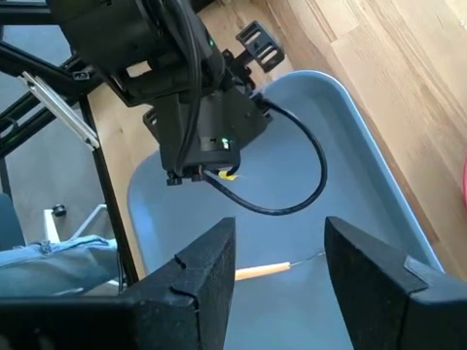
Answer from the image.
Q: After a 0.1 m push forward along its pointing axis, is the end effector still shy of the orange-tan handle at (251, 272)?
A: Yep.
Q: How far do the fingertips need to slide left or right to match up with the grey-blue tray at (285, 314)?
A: Right by 0.03 m.
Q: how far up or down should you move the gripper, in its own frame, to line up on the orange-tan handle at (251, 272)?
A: Down by 0.21 m.
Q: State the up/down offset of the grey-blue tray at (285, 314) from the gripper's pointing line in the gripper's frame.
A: Down by 0.25 m.
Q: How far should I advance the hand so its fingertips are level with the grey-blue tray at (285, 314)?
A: Approx. 0.21 m.
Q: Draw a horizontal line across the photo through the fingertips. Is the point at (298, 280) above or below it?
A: Below.
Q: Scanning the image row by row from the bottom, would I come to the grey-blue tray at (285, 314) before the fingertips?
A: Yep.
